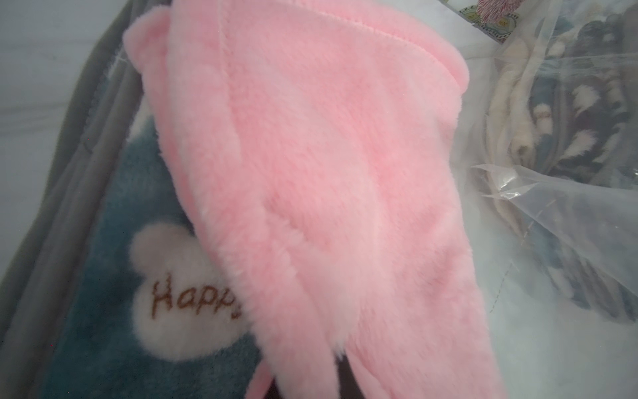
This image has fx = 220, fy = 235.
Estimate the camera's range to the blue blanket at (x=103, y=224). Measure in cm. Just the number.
9.2
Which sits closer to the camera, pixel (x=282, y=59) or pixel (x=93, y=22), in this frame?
pixel (x=282, y=59)
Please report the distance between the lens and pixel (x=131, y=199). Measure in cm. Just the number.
9.6
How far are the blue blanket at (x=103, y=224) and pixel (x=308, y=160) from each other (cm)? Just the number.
8.8
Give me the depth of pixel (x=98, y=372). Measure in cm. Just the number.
8.3
